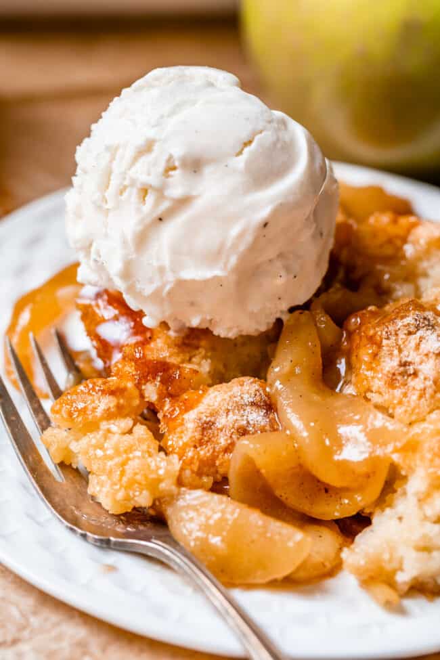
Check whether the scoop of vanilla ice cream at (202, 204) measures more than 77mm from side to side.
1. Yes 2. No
2. No
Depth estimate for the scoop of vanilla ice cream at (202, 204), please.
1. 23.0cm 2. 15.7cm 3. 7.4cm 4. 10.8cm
1. 23.0cm
